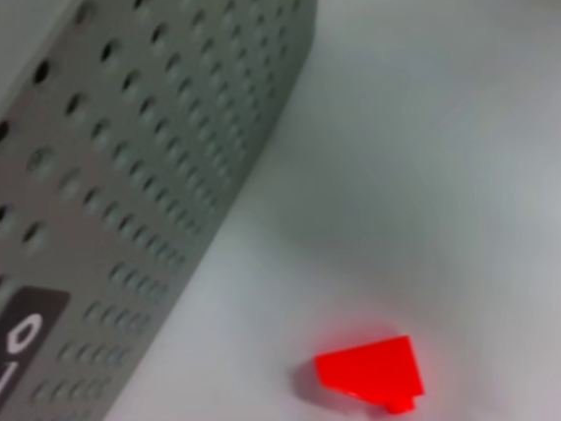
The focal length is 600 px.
1. Determine the distance from the point at [482, 139] to the point at [304, 252]. In millimeters, please. Roughly is fine.
They're about 78 millimeters apart.
2. Determine the distance from the point at [322, 122] to the point at [207, 61]. In millimeters, please. Roughly is fine.
They're about 103 millimeters apart.
3. Determine the distance from the point at [533, 127] to the point at [535, 385]. In millimeters, please. Roughly is fine.
They're about 92 millimeters apart.
4. How far does the camera sit from the point at [265, 207], in millimeters? Roughly is fine.
223 millimeters, roughly.
5. What's the distance from my viewpoint to the point at [207, 61], in millimeters? Roughly is fine.
I'd say 131 millimeters.
6. Estimate the camera's range to the point at [533, 127]. In millimeters, please. Roughly is fine.
The camera is 223 millimeters from the point at [533, 127].
7. The point at [482, 139] — depth, in millimeters? Roughly is fine.
I'd say 223 millimeters.
8. Is the point at [304, 252] less than 480 millimeters away from where the picture was taken?
yes
